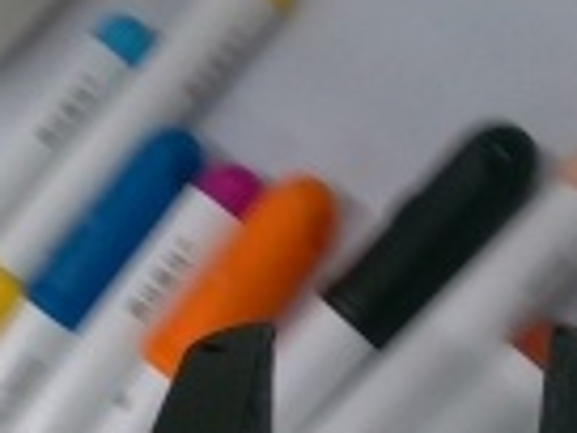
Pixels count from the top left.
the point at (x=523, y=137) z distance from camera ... 17 cm
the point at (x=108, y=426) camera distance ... 17 cm
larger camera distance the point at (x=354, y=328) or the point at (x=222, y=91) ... the point at (x=222, y=91)
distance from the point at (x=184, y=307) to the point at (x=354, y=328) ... 3 cm
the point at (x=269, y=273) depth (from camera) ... 18 cm
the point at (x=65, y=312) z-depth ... 19 cm
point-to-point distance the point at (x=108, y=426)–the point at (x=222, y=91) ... 8 cm
